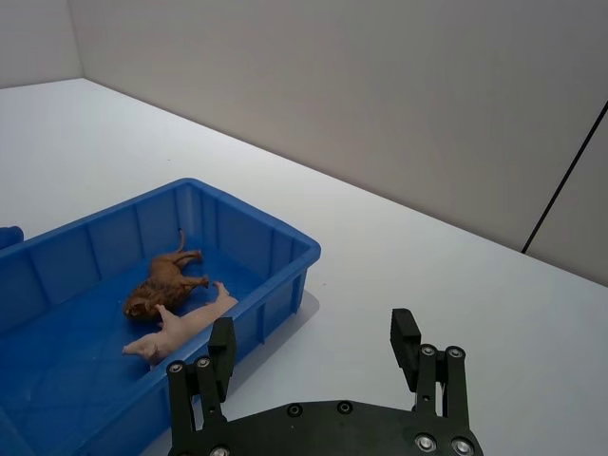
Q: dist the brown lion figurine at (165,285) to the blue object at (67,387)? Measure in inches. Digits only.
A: 4.0
